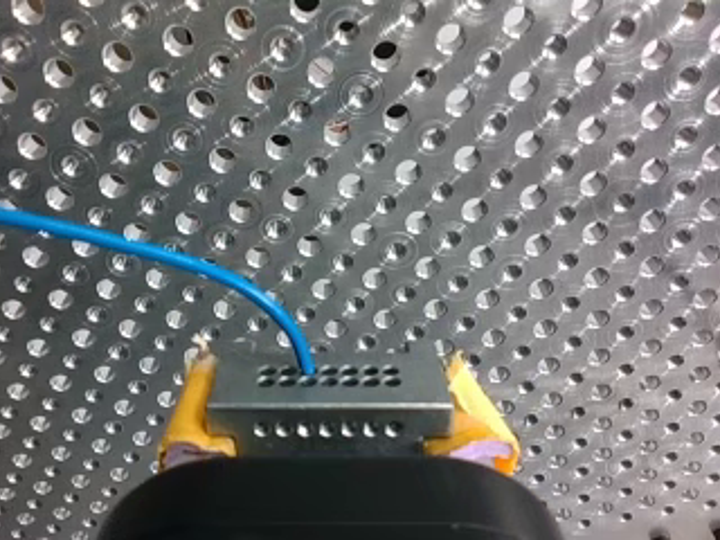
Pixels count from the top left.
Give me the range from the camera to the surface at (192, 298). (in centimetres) Around 26.2 cm.
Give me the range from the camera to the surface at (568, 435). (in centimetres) Around 30.9 cm.
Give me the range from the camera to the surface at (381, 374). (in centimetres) Around 12.9 cm.
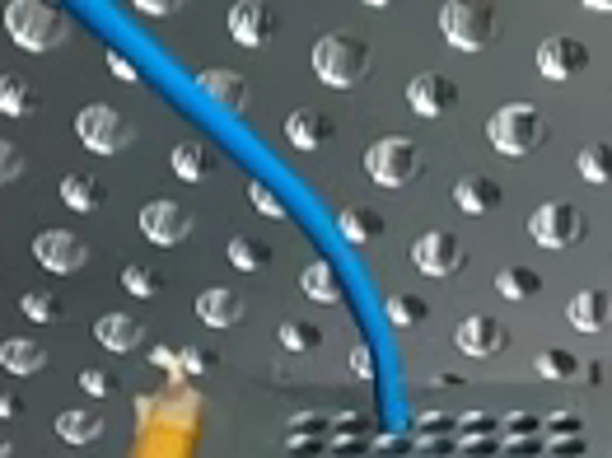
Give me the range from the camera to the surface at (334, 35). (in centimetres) Around 20.6 cm.
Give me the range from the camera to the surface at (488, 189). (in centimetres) Around 22.3 cm.
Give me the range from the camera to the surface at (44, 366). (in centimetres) Around 25.9 cm.
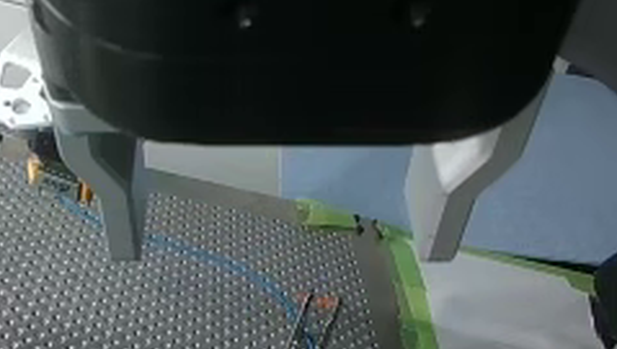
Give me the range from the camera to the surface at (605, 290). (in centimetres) Around 114.0 cm.
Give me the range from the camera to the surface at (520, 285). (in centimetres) Around 110.0 cm.
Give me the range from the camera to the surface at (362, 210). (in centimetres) Around 117.4 cm.
